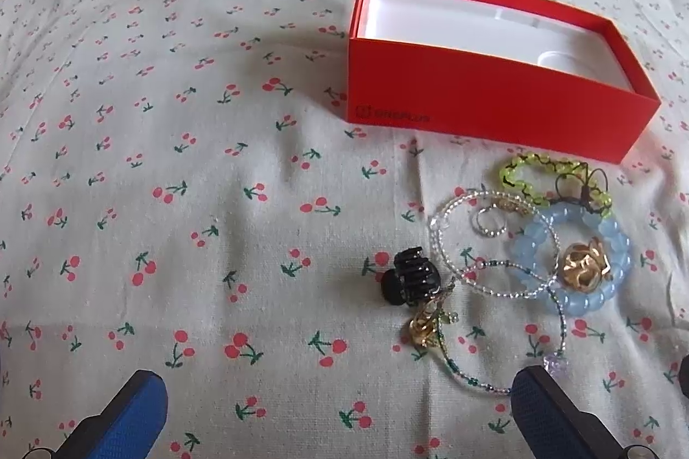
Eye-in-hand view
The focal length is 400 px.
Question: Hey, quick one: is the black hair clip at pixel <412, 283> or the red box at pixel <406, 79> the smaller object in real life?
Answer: the black hair clip

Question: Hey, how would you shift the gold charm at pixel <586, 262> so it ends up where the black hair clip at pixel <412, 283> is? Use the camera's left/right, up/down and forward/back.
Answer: left: 9.4 centimeters / down: 0.7 centimeters / back: 1.6 centimeters

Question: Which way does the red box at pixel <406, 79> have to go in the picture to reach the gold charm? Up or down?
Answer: down

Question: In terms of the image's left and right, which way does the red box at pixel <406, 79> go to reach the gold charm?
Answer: right

